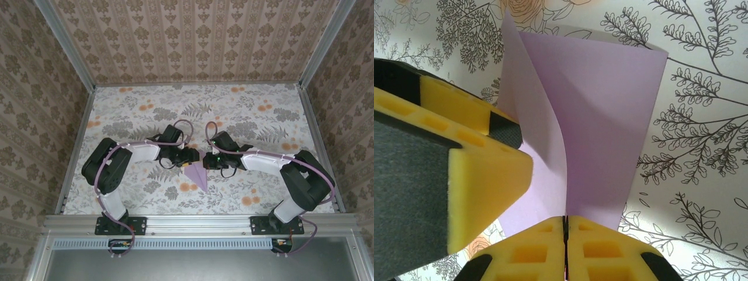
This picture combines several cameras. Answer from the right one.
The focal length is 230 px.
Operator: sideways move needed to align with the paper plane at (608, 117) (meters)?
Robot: Right 0.022 meters.
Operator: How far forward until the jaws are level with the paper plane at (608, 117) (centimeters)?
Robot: 3.8 centimeters.
